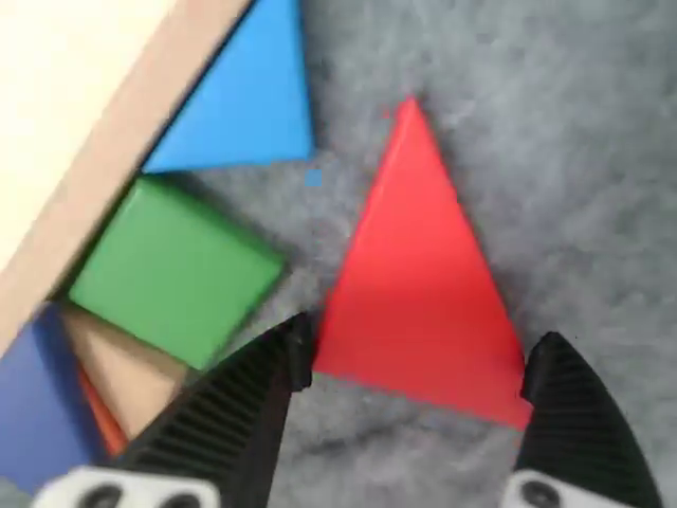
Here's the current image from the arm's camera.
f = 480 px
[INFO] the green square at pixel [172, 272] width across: 1.5 inches
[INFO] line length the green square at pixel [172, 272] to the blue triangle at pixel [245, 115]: 1.5 inches
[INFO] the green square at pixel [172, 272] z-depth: 4.2 inches
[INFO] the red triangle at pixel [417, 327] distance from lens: 4.7 inches
